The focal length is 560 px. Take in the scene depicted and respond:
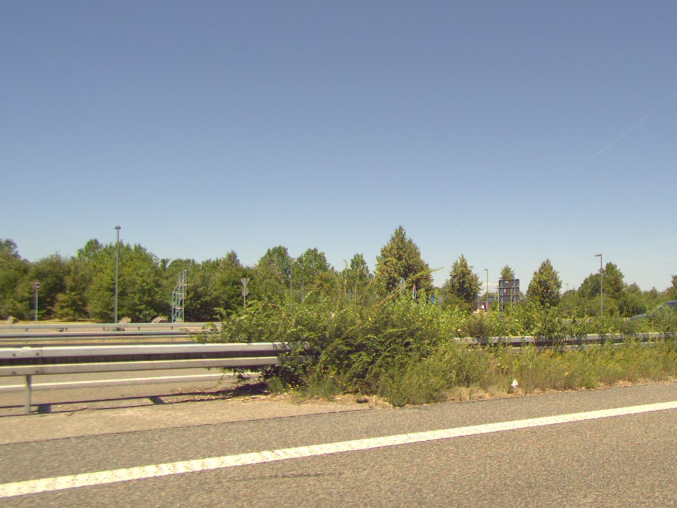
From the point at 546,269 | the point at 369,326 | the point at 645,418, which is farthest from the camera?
the point at 546,269

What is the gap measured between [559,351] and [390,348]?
3.40 metres

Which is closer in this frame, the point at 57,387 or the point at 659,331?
the point at 57,387

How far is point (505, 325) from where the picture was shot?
32.4 feet

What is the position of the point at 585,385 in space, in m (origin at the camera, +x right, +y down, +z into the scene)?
(3.94, 2.01, 8.49)

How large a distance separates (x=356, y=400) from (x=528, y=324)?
4.40 metres

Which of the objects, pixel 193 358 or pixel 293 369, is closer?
pixel 193 358

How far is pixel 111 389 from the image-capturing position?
8.27 metres

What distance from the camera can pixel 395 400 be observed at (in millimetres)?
7232

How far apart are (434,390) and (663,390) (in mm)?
3698

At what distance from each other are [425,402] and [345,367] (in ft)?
4.27

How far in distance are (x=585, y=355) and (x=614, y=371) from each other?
2.02 ft

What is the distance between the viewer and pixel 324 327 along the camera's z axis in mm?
8242

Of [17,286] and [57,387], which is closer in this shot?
[57,387]

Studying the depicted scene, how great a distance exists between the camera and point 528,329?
33.0 feet

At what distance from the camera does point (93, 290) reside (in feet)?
142

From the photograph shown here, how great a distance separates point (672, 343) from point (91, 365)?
1063cm

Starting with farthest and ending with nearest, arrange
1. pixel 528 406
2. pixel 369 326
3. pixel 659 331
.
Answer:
pixel 659 331 > pixel 369 326 > pixel 528 406

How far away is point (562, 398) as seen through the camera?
7482 millimetres

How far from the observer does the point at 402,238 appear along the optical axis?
2124 inches

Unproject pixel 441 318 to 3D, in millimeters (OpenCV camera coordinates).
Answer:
(1758, 1037, 9350)

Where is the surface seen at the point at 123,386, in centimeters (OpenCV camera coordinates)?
(-318, 191, 870)

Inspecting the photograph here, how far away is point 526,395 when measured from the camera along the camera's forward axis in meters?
7.66
